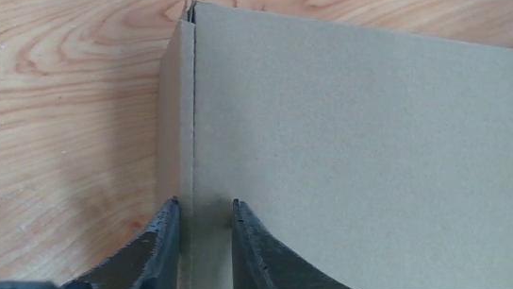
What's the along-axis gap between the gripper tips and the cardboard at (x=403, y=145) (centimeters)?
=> Estimated 3.4 centimetres.
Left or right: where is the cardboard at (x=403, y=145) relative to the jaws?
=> Should be right.
